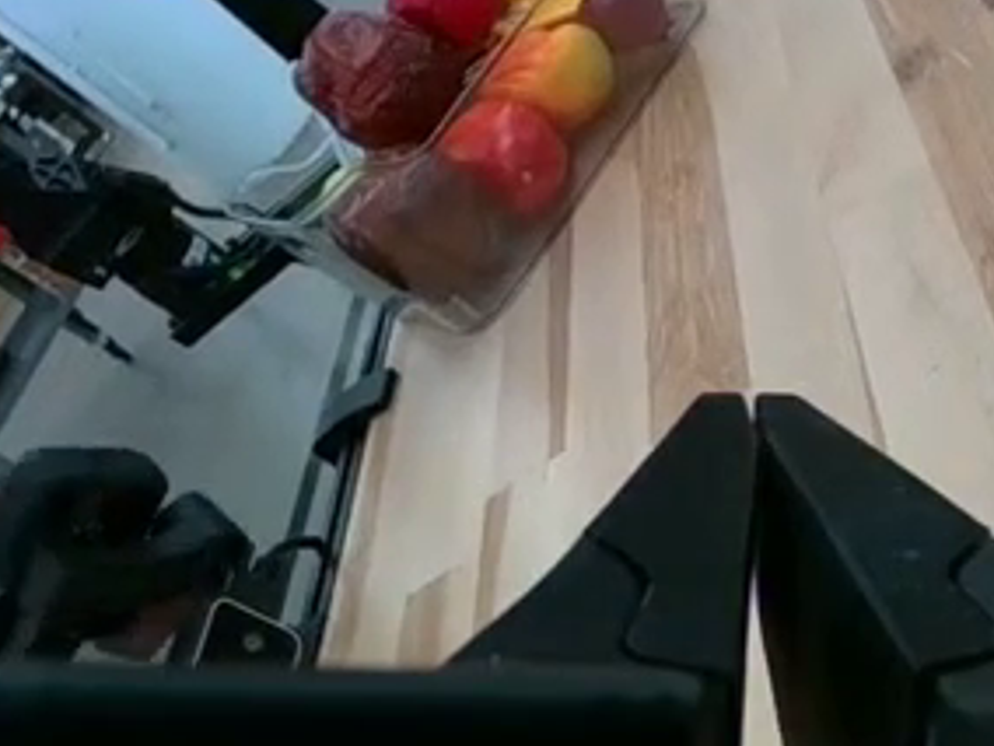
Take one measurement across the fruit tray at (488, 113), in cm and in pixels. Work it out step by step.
True size ~ 14.6 cm
Edges: (388, 13), (599, 164)
Size in the image = sqrt((599 - 388)**2 + (164 - 13)**2) = 259 px
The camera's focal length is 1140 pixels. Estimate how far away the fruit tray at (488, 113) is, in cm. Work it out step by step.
Depth = focal length * true size / size in the image = 1140 * 14.6 / 259 = 64.3 cm
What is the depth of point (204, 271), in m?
0.893
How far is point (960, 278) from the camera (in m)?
0.360
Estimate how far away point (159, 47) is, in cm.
417.0
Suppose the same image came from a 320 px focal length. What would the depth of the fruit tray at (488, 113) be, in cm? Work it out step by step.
Depth = focal length * true size / size in the image = 320 * 14.6 / 259 = 18.0 cm
